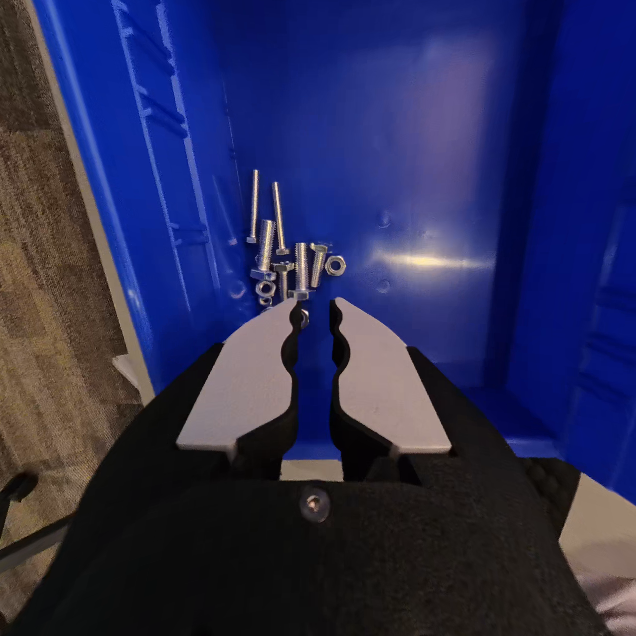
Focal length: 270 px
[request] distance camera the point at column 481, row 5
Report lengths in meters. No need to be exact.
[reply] 0.14 m
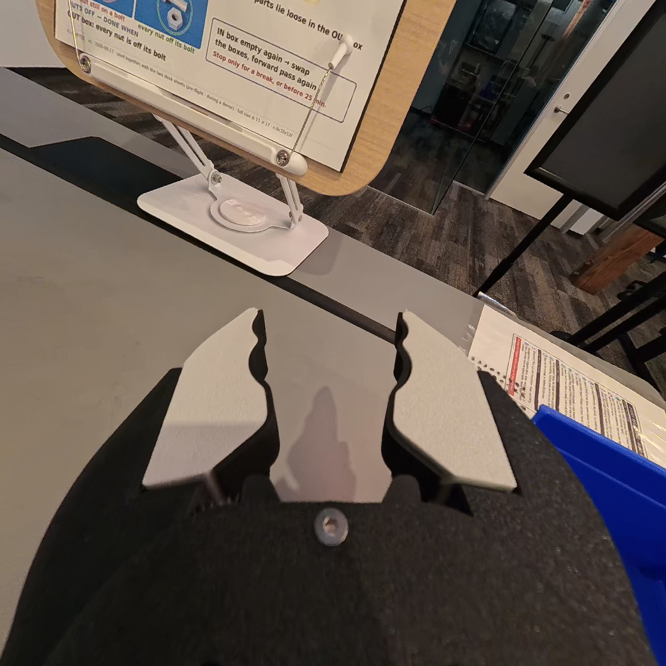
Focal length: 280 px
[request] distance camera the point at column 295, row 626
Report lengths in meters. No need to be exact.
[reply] 0.04 m
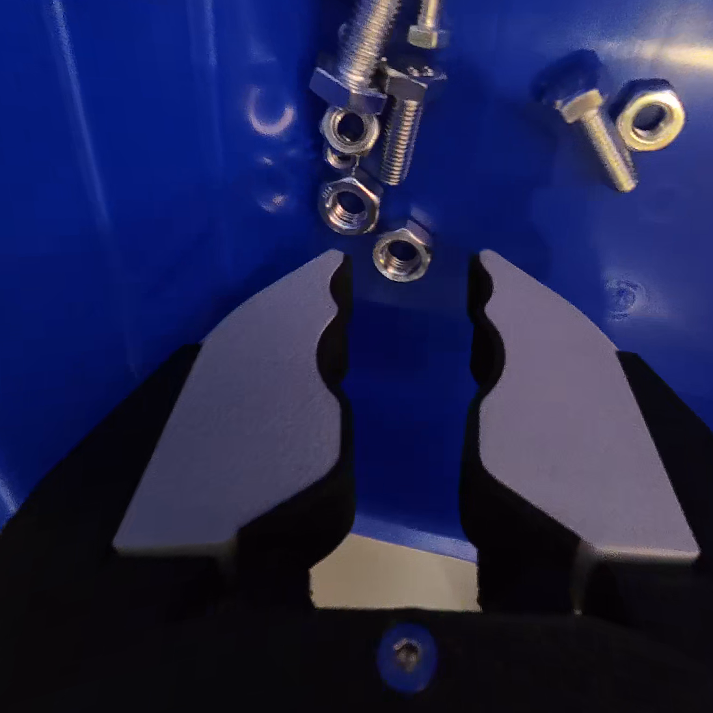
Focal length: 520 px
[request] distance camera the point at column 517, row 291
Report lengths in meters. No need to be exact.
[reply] 0.11 m
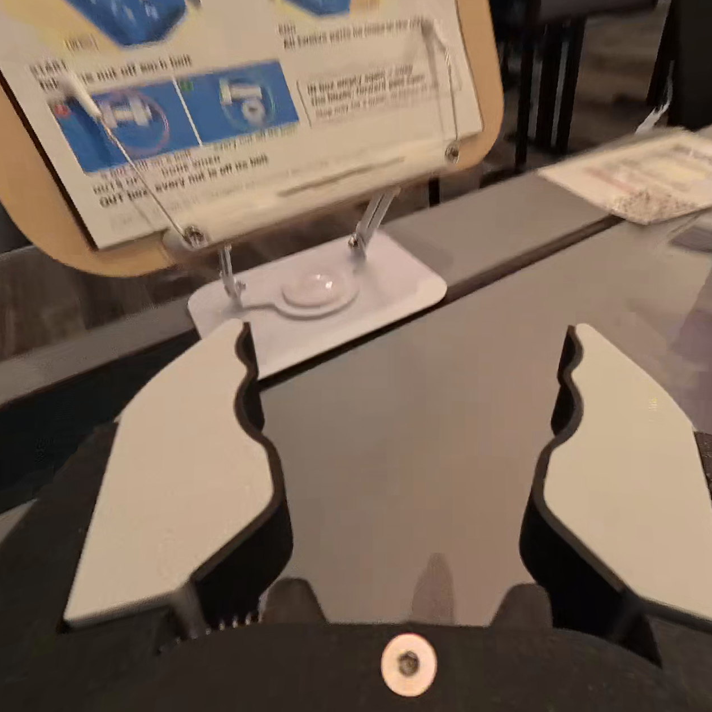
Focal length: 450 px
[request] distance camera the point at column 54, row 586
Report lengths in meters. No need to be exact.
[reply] 0.07 m
